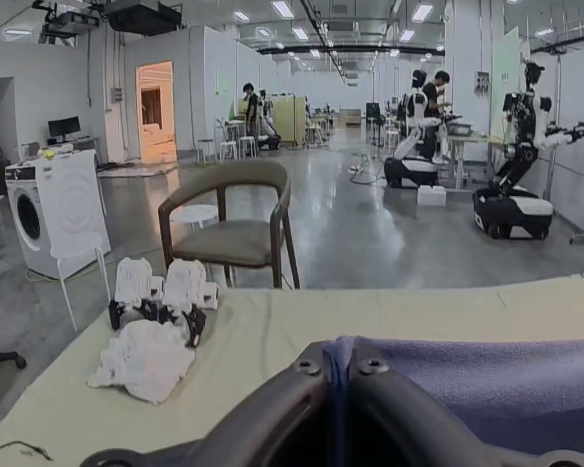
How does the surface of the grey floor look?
It looks smooth and shiny, with reflections of the lights.

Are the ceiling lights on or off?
They are on.

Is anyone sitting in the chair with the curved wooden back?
No, that chair is empty.

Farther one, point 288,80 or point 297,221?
Point 288,80 is further away.

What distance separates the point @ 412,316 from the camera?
Somewhere near 0.84 meters.

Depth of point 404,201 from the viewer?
Looks like 3.43 meters.

